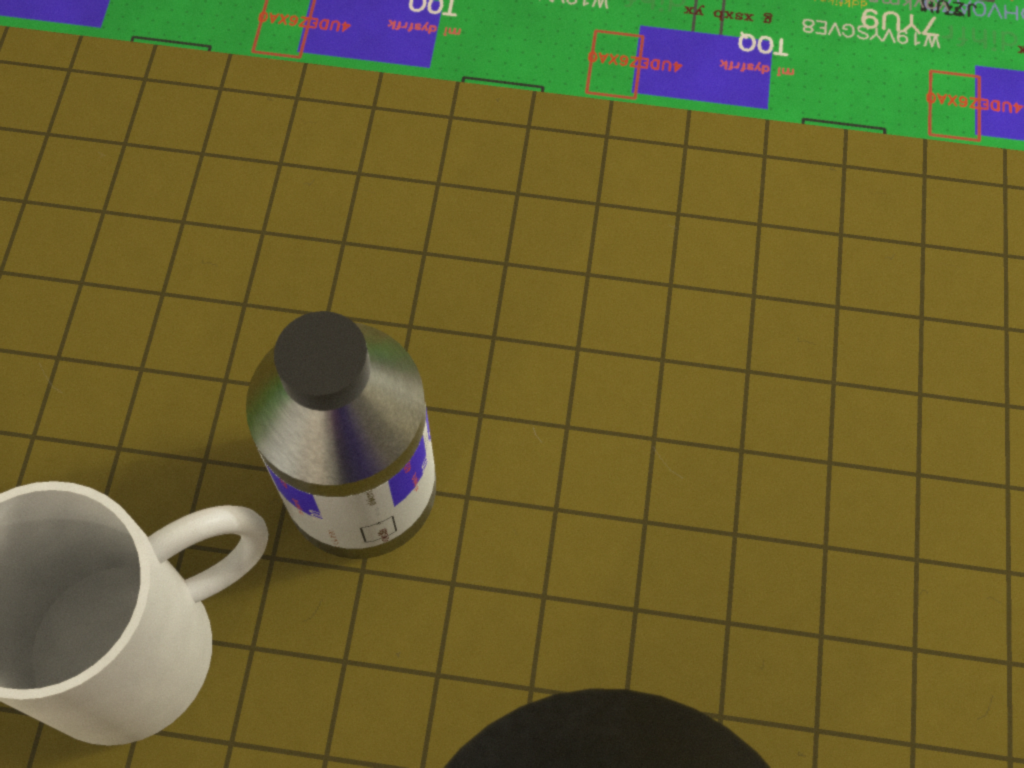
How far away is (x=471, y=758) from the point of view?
26.5 cm

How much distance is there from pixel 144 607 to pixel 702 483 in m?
0.235

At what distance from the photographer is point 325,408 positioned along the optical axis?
425 millimetres

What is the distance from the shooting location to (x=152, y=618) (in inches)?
16.92

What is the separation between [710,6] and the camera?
144.5 cm

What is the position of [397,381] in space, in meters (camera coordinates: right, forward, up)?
(-0.039, 0.447, 0.001)

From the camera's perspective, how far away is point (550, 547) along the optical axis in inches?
20.91

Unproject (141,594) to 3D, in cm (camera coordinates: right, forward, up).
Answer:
(-12.0, 42.2, -6.8)

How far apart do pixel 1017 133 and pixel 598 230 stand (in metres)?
0.952

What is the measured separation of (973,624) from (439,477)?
0.223 meters

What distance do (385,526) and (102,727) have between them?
0.406 ft

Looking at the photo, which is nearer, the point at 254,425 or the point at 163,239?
the point at 254,425

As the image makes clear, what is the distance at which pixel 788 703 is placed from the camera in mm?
507

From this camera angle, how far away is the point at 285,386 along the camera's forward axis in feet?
1.383

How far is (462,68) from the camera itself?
140.9 cm

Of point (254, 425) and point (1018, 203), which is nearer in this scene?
point (254, 425)

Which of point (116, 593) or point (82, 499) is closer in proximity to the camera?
point (82, 499)
